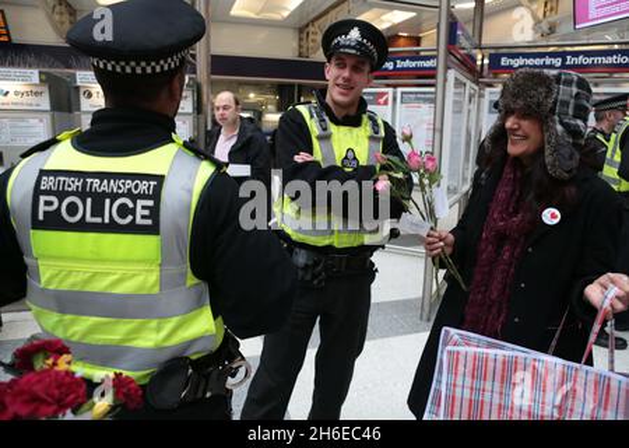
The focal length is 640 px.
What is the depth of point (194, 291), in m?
1.533
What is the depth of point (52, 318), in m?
1.534
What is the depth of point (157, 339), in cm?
150.5
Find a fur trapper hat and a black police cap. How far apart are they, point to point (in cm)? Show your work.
Fur trapper hat: at (551, 112), depth ≈ 185.1 cm
Black police cap: at (355, 41), depth ≈ 230.6 cm
Difference across the image ≈ 63.0 cm
Depth difference = 230.6 − 185.1 = 45.5 cm
Straight-line distance = √(difference across the image² + depth difference²) = √(63.0² + 45.5²) = 77.7 cm
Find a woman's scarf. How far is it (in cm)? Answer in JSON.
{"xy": [498, 255], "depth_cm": 197.5}
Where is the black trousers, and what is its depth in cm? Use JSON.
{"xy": [330, 354], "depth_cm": 240.8}
